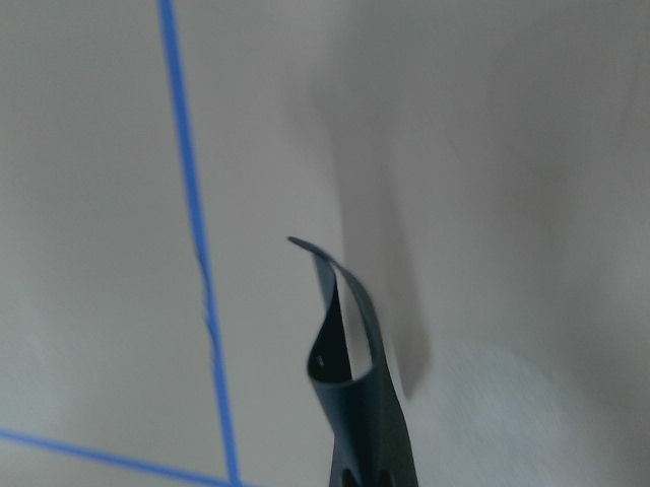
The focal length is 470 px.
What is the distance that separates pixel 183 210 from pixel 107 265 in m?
0.08

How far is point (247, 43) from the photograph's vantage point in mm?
247

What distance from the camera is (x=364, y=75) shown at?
0.23 meters

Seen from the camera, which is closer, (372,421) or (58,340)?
(372,421)

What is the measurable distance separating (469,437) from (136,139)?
0.889ft

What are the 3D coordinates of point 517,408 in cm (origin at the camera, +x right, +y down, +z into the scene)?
(10.9, 9.4, 26.5)

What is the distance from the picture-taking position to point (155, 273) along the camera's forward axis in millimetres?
316

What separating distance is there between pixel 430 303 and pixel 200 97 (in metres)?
0.17

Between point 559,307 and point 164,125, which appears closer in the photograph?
point 559,307

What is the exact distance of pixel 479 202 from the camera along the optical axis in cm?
23.7

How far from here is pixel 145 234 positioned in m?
0.31

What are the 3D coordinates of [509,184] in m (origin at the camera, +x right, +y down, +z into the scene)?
(0.090, -0.028, 0.229)

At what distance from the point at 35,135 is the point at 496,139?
11.37 inches

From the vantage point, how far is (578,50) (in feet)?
0.67

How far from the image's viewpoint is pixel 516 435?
10.63 inches

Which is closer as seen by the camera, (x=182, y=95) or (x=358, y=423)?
(x=358, y=423)

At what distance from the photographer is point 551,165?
0.22 m

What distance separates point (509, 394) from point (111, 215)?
0.27 meters

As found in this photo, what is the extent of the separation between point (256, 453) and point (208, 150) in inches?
8.61

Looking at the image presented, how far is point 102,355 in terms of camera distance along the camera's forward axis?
1.177ft

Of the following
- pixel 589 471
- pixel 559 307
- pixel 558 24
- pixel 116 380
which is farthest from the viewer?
pixel 116 380

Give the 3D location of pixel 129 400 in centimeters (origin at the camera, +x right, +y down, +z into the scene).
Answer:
(-15.3, 12.4, 36.5)

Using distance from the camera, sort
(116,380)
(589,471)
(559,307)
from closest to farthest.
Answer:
(559,307) → (589,471) → (116,380)
